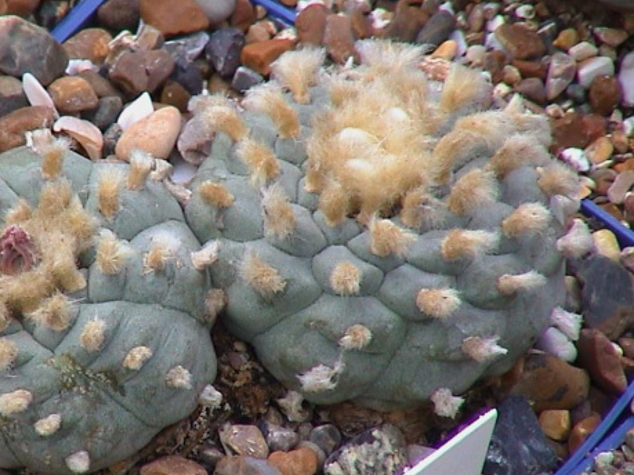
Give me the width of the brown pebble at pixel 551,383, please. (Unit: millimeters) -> Close to 13 mm.
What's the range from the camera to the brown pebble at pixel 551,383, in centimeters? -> Estimated at 32.6 cm.
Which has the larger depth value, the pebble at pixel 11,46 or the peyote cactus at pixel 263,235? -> The pebble, it's more distant.
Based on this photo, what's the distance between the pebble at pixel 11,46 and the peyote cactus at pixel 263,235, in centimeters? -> Around 8.7 cm, point to point.
